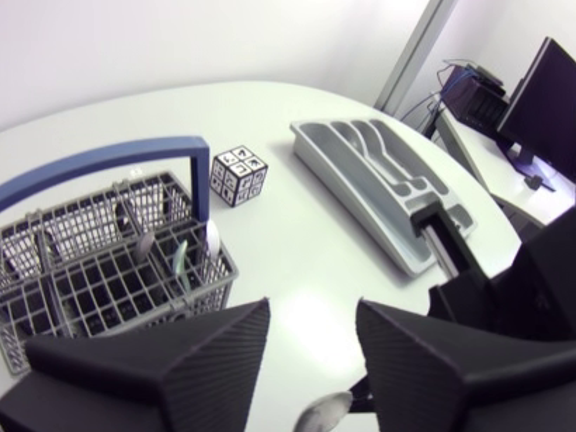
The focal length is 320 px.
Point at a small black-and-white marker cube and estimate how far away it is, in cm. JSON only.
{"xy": [239, 175], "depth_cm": 43.7}
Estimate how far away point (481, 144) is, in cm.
115.0
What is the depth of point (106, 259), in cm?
22.1
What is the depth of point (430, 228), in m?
0.174
